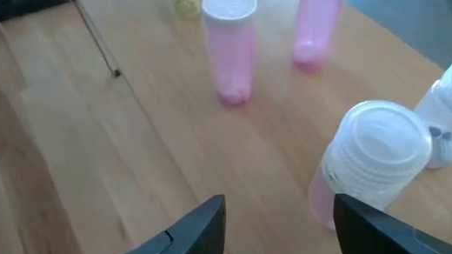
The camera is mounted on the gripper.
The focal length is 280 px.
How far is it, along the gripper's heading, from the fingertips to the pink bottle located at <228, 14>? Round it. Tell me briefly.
Looks like 5 centimeters.

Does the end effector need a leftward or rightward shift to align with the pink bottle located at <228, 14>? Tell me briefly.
Looks like left.

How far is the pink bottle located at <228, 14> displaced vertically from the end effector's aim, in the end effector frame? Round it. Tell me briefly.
7 centimeters up relative to the gripper axis.

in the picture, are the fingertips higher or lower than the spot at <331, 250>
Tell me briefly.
In the picture, the fingertips appear higher than the spot at <331, 250>.

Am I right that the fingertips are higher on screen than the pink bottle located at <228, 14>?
No.

